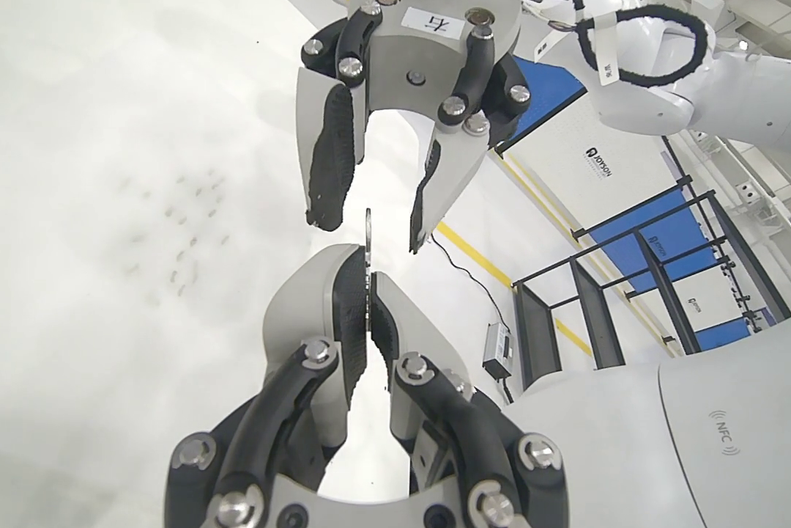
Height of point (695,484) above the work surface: 176 millimetres.
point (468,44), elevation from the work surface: 203 millimetres.
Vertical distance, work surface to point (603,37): 249 millimetres.
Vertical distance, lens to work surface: 223 millimetres.
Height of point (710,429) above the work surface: 201 millimetres.
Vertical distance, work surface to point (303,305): 144 millimetres.
